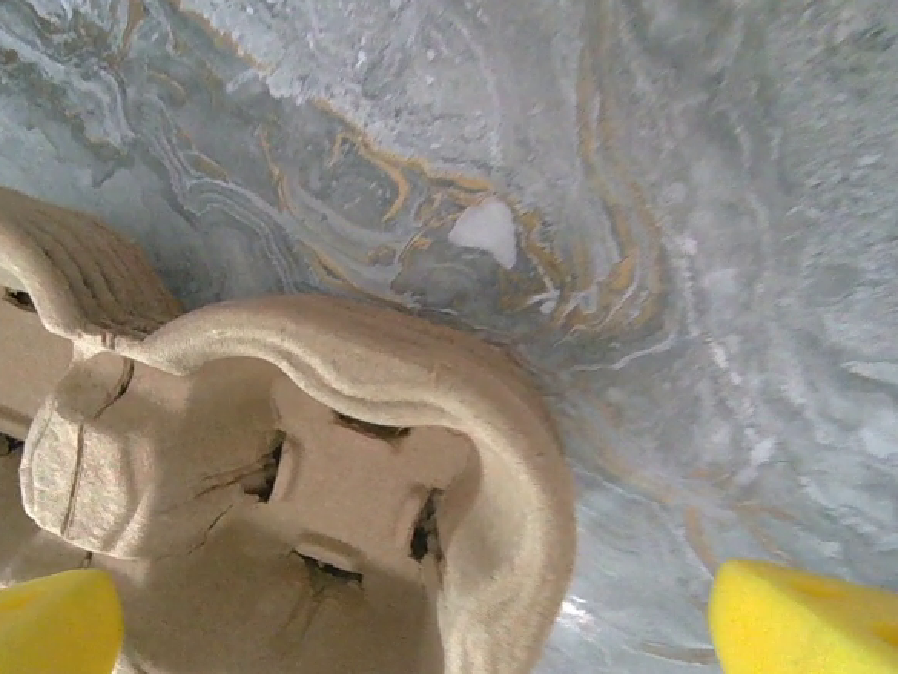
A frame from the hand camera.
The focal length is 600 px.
* **fingertip distance (the tan pulp cup carrier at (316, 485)) (cm):** 7.6
